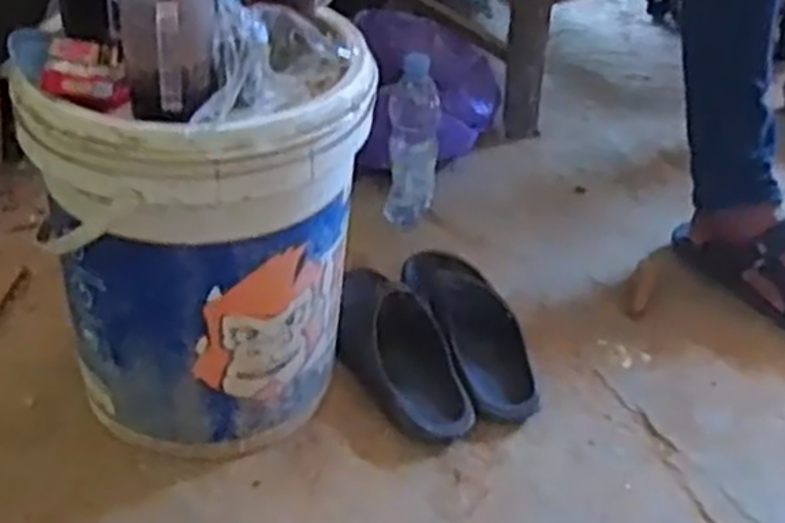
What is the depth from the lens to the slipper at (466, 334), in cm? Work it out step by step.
Edge pixels: (426, 250), (523, 423)
Actual span parallel to the image plane: about 22.2 cm
Span in pixels = sqrt((523 - 426)^2 + (423 - 250)^2) = 198 px
Focal length: about 950 px
Distance = focal length * actual span / span in pixels = 950 * 22.2 / 198 = 106.5 cm
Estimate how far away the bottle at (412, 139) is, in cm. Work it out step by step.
Edge pixels: (414, 52), (411, 226)
Actual span parallel to the image plane: about 22.5 cm
Span in pixels = sqrt((414 - 411)^2 + (226 - 52)^2) = 174 px
Distance = focal length * actual span / span in pixels = 950 * 22.5 / 174 = 122.8 cm
